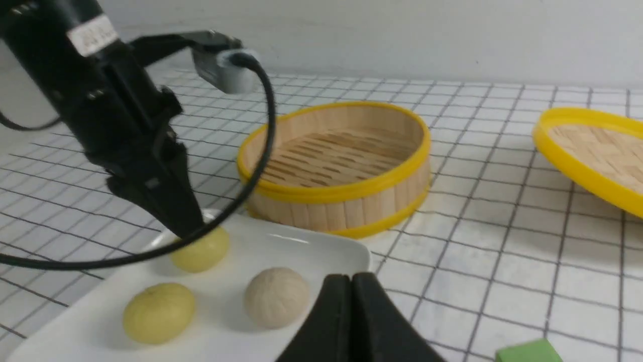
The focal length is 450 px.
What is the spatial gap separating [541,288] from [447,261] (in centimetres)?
8.2

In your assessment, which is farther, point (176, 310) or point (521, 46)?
point (521, 46)

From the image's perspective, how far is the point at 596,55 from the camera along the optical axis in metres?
0.69

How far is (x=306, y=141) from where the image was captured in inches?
24.57

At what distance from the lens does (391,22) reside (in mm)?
814

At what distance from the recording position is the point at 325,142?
622mm

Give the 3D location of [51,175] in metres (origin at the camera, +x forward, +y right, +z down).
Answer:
(0.725, -0.443, -0.023)

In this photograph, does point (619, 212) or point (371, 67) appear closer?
point (619, 212)

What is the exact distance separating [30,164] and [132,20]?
19.82 inches

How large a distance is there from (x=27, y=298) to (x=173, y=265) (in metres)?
0.16

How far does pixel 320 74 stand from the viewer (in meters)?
0.95

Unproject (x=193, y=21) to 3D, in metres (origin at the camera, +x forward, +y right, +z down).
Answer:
(1.030, -0.309, -0.378)

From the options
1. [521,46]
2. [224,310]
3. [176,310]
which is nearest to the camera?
[176,310]

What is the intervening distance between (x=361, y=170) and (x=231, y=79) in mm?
254

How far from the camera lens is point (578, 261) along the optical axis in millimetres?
410

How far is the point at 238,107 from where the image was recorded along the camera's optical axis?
0.86m

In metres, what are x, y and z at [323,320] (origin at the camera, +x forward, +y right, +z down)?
(0.090, -0.001, 0.026)

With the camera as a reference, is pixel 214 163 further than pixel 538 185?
Yes

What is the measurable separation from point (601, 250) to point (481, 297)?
0.13m

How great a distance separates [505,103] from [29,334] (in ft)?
2.21

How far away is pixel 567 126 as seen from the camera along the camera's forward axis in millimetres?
525

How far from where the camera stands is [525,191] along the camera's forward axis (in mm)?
511

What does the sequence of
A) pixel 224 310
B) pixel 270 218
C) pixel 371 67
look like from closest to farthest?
pixel 224 310 → pixel 270 218 → pixel 371 67
